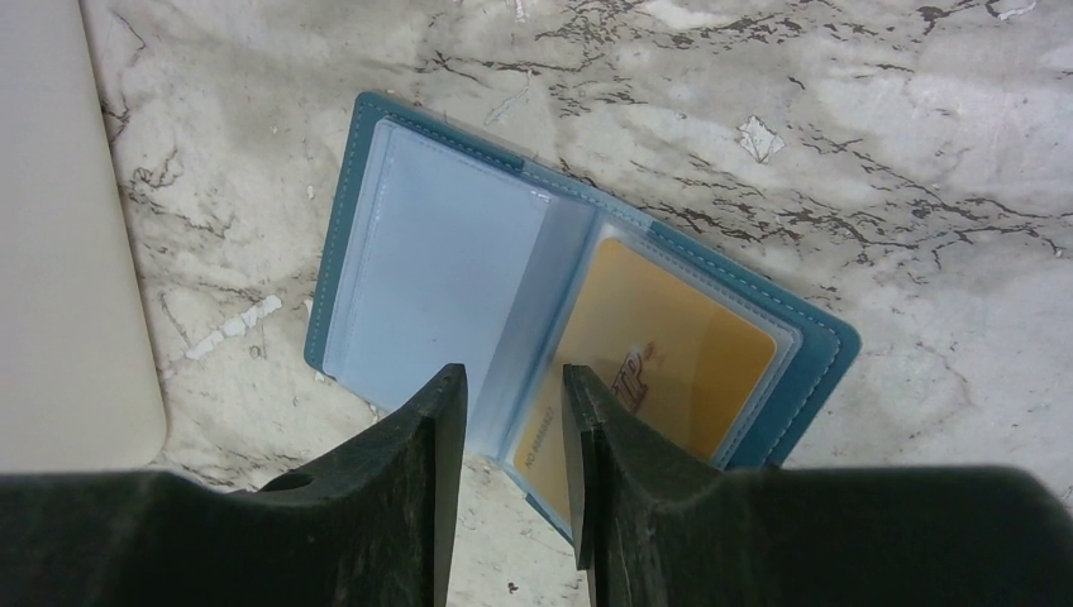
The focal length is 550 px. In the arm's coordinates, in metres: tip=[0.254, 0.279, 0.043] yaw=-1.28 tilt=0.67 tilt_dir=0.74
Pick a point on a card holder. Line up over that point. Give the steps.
Card holder: at (490, 262)
Spot straight below the gripper: (541, 346)
Error right in the image ≈ -0.014 m
Error up in the image ≈ 0.027 m
Image right, in the arm's axes = (cos(yaw), sin(yaw)) = (cos(-1.28), sin(-1.28)) = (0.287, -0.958)
Image up, in the arm's axes = (-sin(yaw), cos(yaw)) = (0.958, 0.287)
Move = error right × image right + error up × image up = -0.014 × (0.287, -0.958) + 0.027 × (0.958, 0.287) = (0.022, 0.021) m
Target = tip + move = (0.254, 0.279) + (0.022, 0.021) = (0.276, 0.300) m
Distance to move = √(0.022² + 0.021²) = 0.030 m
Lined up already (within 0.02 m)? 0.030 ≥ 0.02, so no
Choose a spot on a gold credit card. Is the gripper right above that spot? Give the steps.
Gold credit card: at (680, 354)
Spot straight below the gripper: (541, 346)
Error right in the image ≈ 0.043 m
Error up in the image ≈ 0.006 m
Image right, in the arm's axes = (cos(yaw), sin(yaw)) = (cos(-1.28), sin(-1.28)) = (0.287, -0.958)
Image up, in the arm's axes = (-sin(yaw), cos(yaw)) = (0.958, 0.287)
Move = error right × image right + error up × image up = 0.043 × (0.287, -0.958) + 0.006 × (0.958, 0.287) = (0.018, -0.039) m
Target = tip + move = (0.254, 0.279) + (0.018, -0.039) = (0.272, 0.240) m
Distance to move = √(0.018² + (-0.039)²) = 0.043 m
Lined up (within 0.02 m)? 0.043 ≥ 0.02, so no
